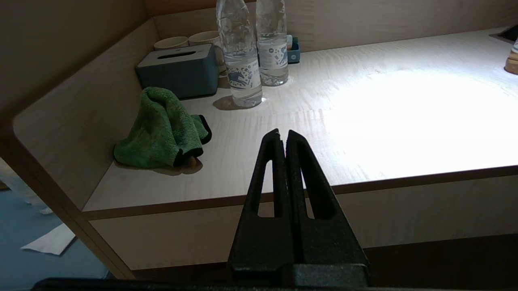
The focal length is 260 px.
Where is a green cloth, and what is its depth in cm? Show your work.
Position in the image: (170, 132)
Edges: (150, 168), (181, 104)
Size in the image = √((181 − 150)² + (168 − 104)²) = 71 px
True size ≈ 11.9 cm
Depth = focal length × true size / size in the image = 260 × 11.9 / 71 = 43.6 cm
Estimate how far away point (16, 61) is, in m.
0.311
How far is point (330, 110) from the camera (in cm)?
50.3
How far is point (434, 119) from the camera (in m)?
0.445
